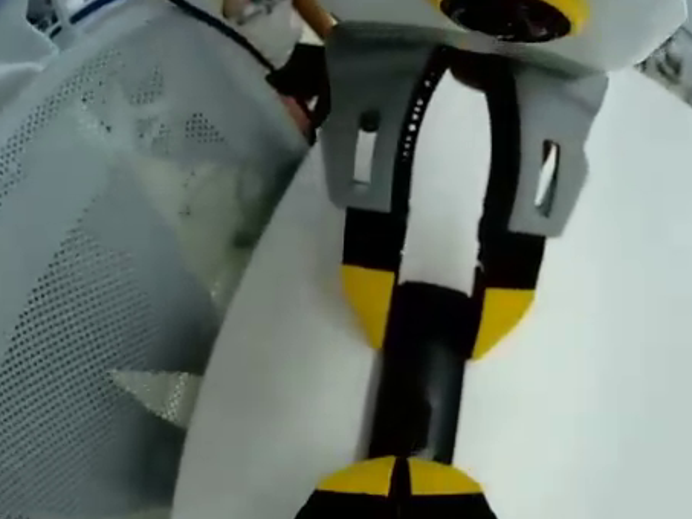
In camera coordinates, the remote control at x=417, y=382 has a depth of 12.8 centimetres.
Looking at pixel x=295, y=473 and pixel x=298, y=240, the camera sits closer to pixel x=295, y=473.
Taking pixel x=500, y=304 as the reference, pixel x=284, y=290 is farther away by 6.0 centimetres.
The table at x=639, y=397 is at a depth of 11.7 centimetres.
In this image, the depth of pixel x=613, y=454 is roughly 10.5 centimetres.
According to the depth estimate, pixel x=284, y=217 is 19.8 centimetres from the camera.
